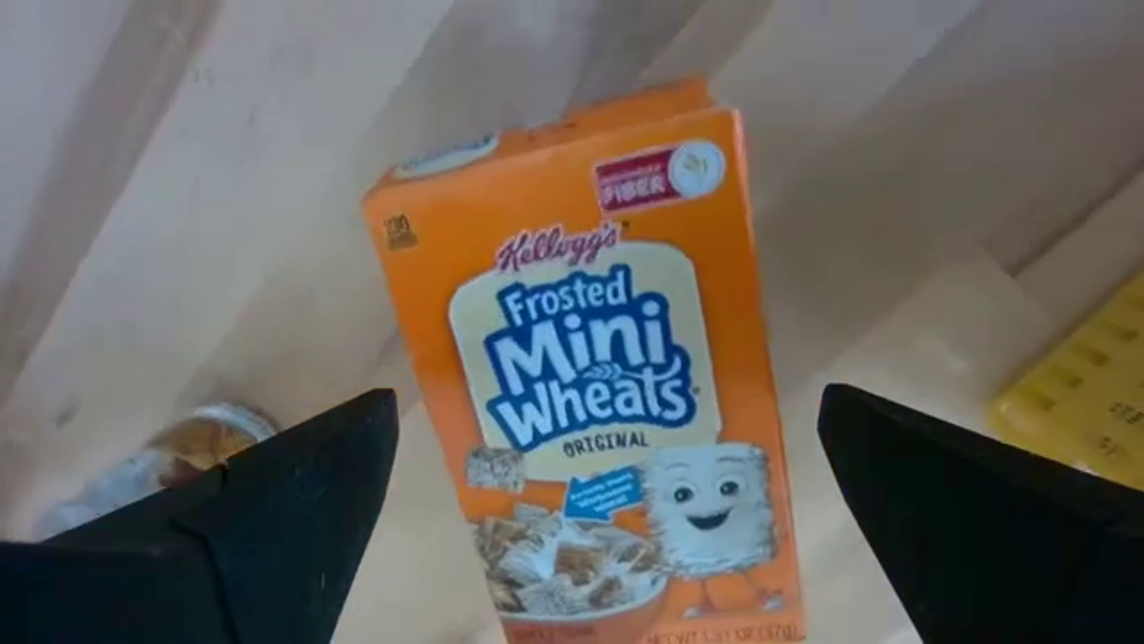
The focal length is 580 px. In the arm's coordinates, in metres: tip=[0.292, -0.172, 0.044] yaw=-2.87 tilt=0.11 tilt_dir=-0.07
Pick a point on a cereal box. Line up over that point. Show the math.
Cereal box: pixel (599, 358)
Going straight down, the gripper lands at: (624, 392)
Error right in the image ≈ -0.005 m
Error up in the image ≈ 0.007 m
Image right, in the arm's axes = (cos(yaw), sin(yaw)) = (cos(-2.87), sin(-2.87)) = (-0.963, -0.268)
Image up, in the arm's axes = (-sin(yaw), cos(yaw)) = (0.268, -0.963)
Move = error right × image right + error up × image up = -0.005 × (-0.963, -0.268) + 0.007 × (0.268, -0.963) = (0.007, -0.005) m
Target = tip + move = (0.292, -0.172) + (0.007, -0.005) = (0.299, -0.177) m
Distance to move = √(0.007² + (-0.005)²) = 0.009 m
Lined up to begin with (within 0.02 m)? 0.009 < 0.02, so yes
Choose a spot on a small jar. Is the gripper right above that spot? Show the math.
Small jar: pixel (170, 455)
Going straight down, the gripper lands at: (624, 392)
Error right in the image ≈ -0.124 m
Error up in the image ≈ -0.037 m
Image right, in the arm's axes = (cos(yaw), sin(yaw)) = (cos(-2.87), sin(-2.87)) = (-0.963, -0.268)
Image up, in the arm's axes = (-sin(yaw), cos(yaw)) = (0.268, -0.963)
Move = error right × image right + error up × image up = -0.124 × (-0.963, -0.268) + (-0.037) × (0.268, -0.963) = (0.109, 0.069) m
Target = tip + move = (0.292, -0.172) + (0.109, 0.069) = (0.401, -0.103) m
Distance to move = √(0.109² + 0.069²) = 0.129 m
Lined up (within 0.02 m)? 0.129 ≥ 0.02, so no
